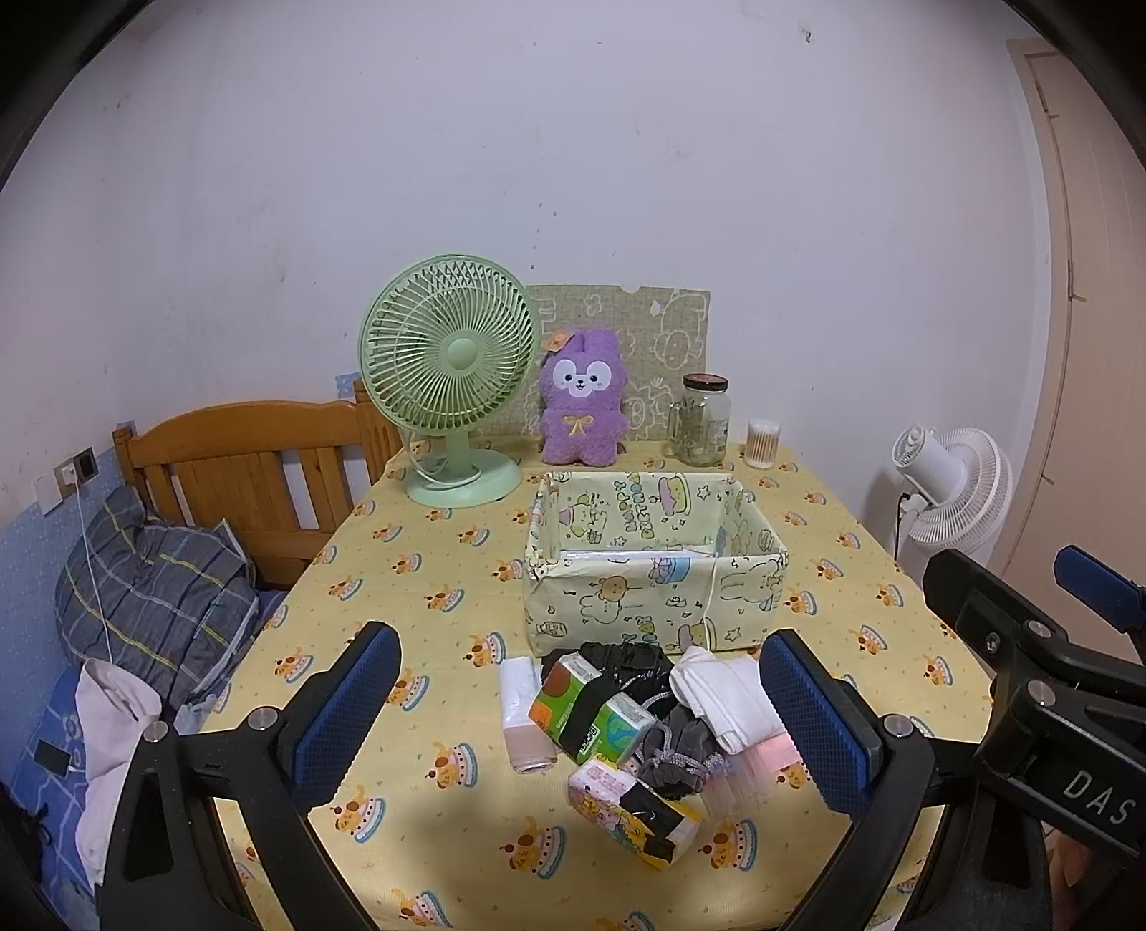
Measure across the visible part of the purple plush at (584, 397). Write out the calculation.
Physical size: about 12.2 cm
Endpoints: (544, 398), (620, 397)
Size in the image = sqrt((620 - 544)^2 + (398 - 397)^2) = 76 px
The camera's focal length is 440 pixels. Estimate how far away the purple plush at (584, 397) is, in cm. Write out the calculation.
Depth = focal length * physical size / size in the image = 440 * 12.2 / 76 = 70.6 cm
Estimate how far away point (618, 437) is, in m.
0.693
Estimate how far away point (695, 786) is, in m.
0.213
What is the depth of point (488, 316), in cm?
46.9
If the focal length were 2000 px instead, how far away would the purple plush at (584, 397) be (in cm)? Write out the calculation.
Depth = focal length * physical size / size in the image = 2000 * 12.2 / 76 = 321.1 cm
